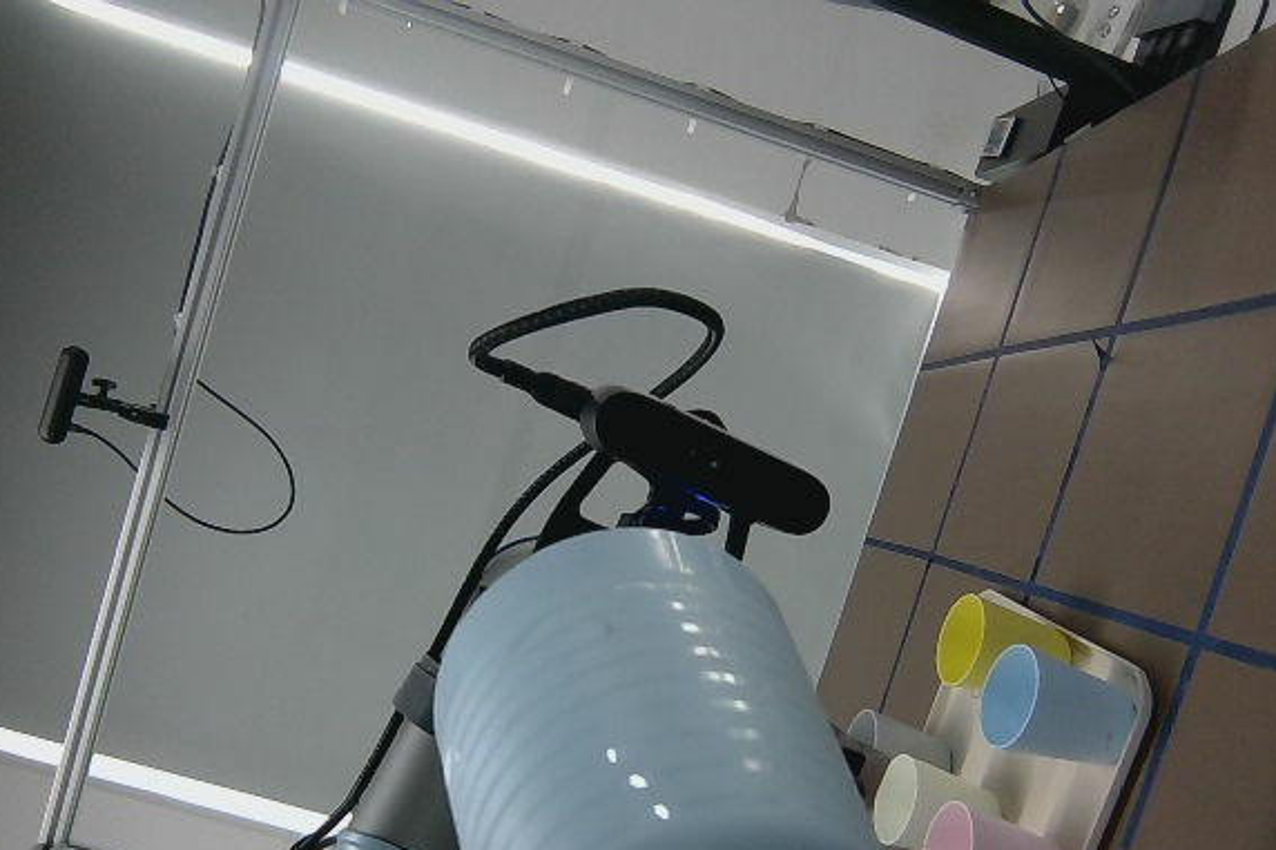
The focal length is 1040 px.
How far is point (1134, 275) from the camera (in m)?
0.909
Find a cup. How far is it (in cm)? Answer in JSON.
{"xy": [1042, 708], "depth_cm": 70.1}
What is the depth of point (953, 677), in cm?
84.1
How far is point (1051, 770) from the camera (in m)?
0.802
